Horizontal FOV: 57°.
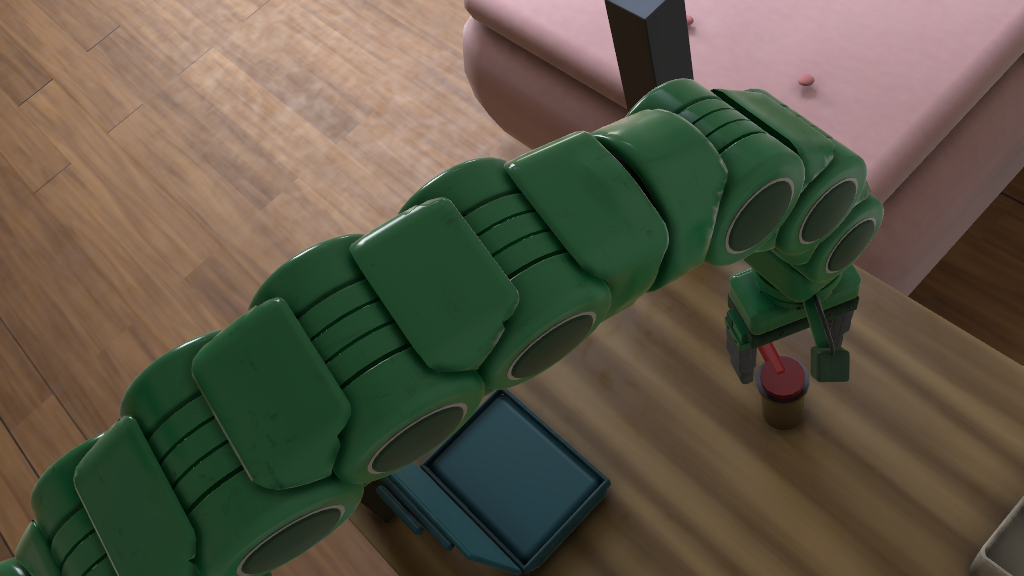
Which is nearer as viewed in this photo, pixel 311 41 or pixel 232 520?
pixel 232 520

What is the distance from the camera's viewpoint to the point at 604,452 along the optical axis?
3.137 ft

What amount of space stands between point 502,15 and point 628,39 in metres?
0.992

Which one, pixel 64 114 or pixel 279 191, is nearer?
pixel 279 191

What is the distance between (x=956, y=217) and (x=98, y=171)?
2.163m

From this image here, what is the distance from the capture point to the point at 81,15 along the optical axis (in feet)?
9.824

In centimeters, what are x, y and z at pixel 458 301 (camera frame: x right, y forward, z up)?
(-2.5, 44.3, -0.6)

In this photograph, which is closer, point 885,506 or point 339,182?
point 885,506

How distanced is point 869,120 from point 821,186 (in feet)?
3.220

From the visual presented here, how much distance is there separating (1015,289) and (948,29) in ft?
1.868

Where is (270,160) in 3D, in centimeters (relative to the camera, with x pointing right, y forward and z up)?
(-63.2, 245.6, 33.4)

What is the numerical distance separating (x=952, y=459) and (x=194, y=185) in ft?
6.823

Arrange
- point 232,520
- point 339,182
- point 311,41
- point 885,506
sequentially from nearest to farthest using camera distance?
1. point 232,520
2. point 885,506
3. point 339,182
4. point 311,41

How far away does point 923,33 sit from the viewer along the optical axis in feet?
4.959

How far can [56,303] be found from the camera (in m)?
2.384

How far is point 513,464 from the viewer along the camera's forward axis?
3.095ft

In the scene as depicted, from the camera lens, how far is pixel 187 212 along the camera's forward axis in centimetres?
243.4

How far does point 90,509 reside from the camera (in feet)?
1.536

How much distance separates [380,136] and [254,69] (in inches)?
20.48

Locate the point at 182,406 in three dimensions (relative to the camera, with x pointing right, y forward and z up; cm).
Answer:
(-16.0, 45.6, -5.8)

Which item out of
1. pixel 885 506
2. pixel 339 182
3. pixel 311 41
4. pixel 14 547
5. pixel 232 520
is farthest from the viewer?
pixel 311 41

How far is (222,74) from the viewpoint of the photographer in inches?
105.45

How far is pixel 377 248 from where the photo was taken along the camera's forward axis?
455 mm
